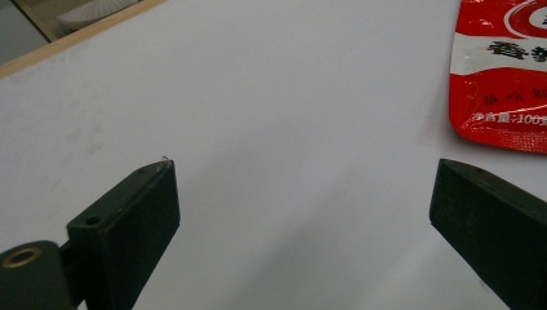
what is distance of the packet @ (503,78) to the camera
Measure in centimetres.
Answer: 17.8
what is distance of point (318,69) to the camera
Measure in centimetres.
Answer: 23.6
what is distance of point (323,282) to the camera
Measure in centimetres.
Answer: 14.1
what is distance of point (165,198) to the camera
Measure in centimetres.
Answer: 8.6
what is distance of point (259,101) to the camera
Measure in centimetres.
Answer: 22.4
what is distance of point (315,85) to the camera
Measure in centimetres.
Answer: 22.5
